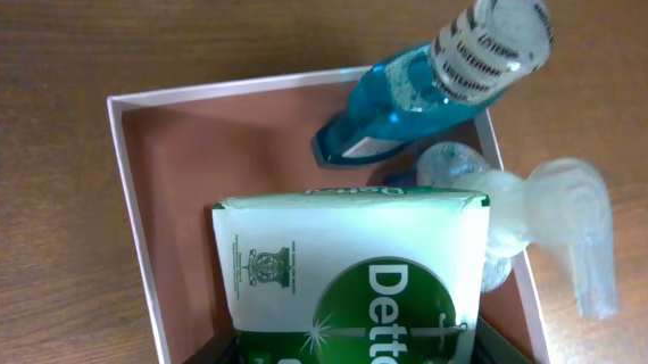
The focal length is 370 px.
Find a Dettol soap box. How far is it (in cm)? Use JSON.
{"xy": [351, 262], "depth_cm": 6.9}
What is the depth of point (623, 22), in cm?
39.6
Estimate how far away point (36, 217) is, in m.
0.22
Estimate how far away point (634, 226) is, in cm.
36.5
